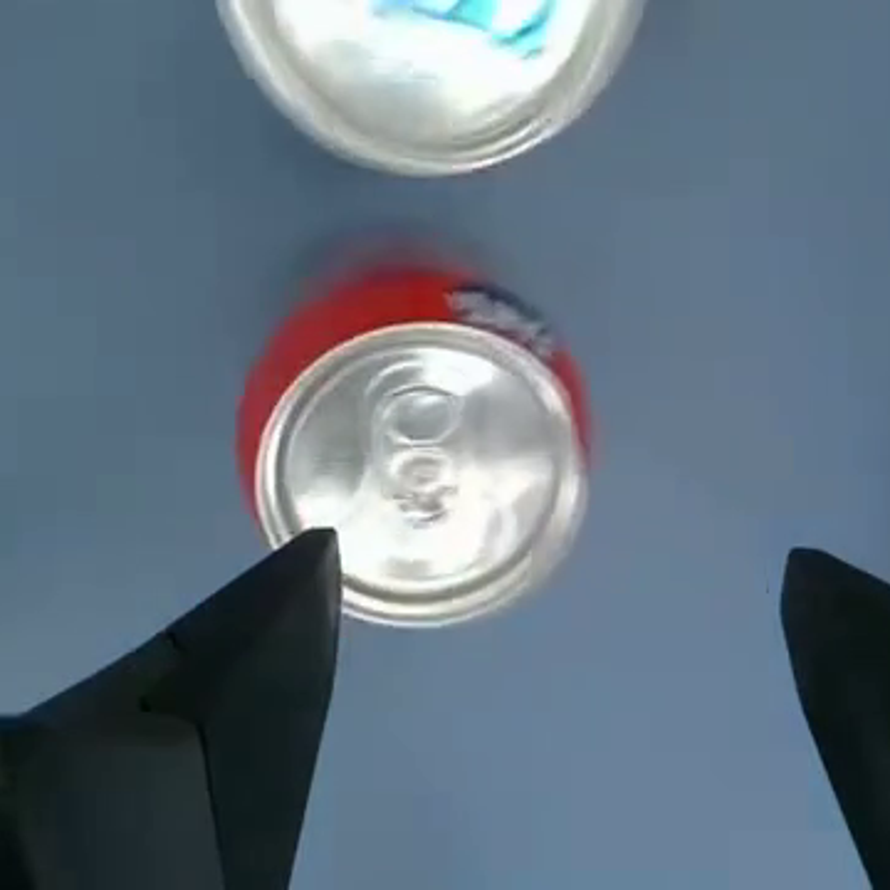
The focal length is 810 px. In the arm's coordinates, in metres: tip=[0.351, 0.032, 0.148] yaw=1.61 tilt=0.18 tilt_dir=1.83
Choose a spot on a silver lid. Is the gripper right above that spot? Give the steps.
Silver lid: at (421, 470)
Going straight down, the gripper lands at: (520, 484)
Offset right in the image ≈ -0.018 m
Offset up in the image ≈ 0.004 m
Image right, in the arm's axes = (cos(yaw), sin(yaw)) = (cos(1.61), sin(1.61)) = (-0.039, 0.999)
Image up, in the arm's axes = (-sin(yaw), cos(yaw)) = (-0.999, -0.039)
Move = offset right × image right + offset up × image up = -0.018 × (-0.039, 0.999) + 0.004 × (-0.999, -0.039) = (-0.003, -0.018) m
New position = tip + move = (0.351, 0.032) + (-0.003, -0.018) = (0.348, 0.014) m
Length of the move = √((-0.003)² + (-0.018)²) = 0.018 m
Lined up (within 0.02 m)? 0.018 < 0.02, so yes
